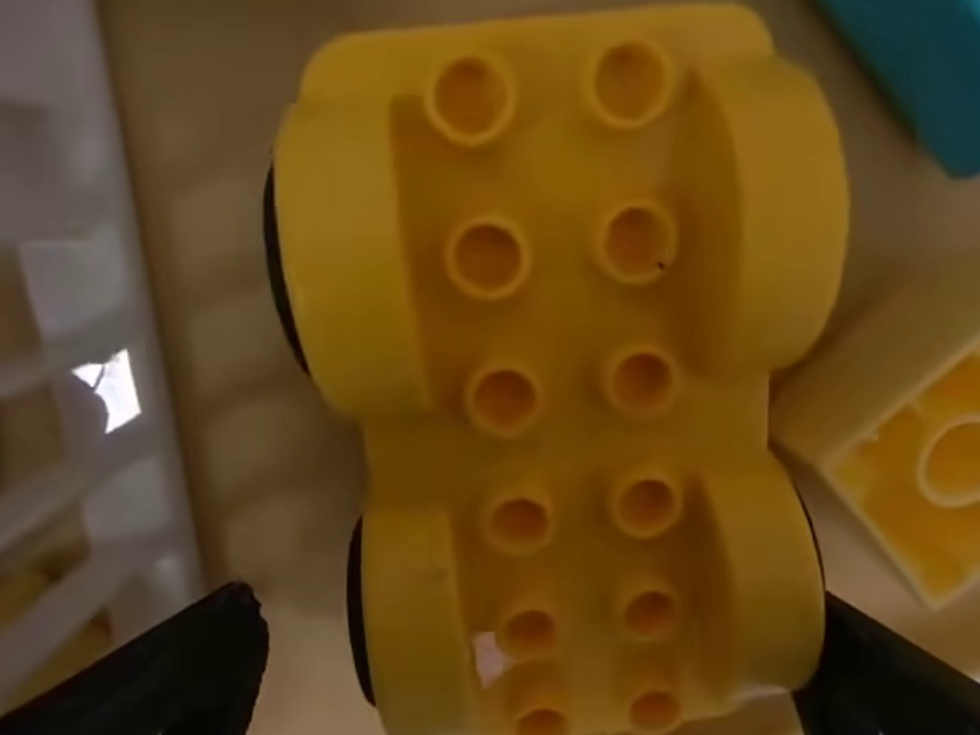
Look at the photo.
What's the gripper-frame vertical offset between the gripper's line and the yellow block @ (890,408)? Answer in inches.
=> 1.4 in up.
How far do I shift left or right to line up with the yellow block @ (890,408)? Answer in inches.
=> 1.9 in right.
